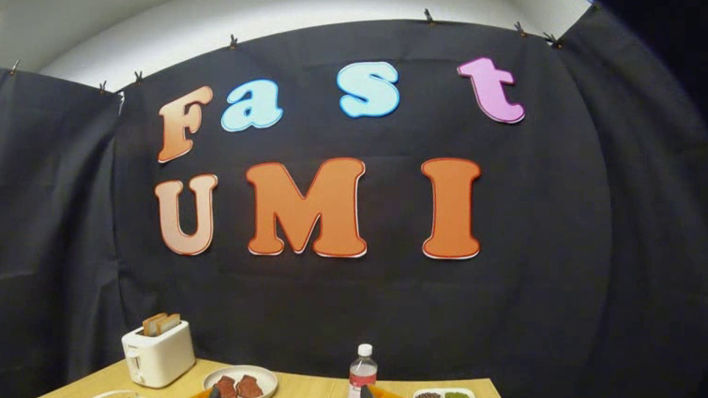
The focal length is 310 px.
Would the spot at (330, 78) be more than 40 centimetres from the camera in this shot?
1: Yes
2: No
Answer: 1
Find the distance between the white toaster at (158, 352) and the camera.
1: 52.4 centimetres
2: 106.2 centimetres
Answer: 1
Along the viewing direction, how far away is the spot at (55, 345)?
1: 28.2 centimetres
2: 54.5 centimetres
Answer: 2
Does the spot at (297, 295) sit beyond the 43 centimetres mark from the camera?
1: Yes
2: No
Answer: 1
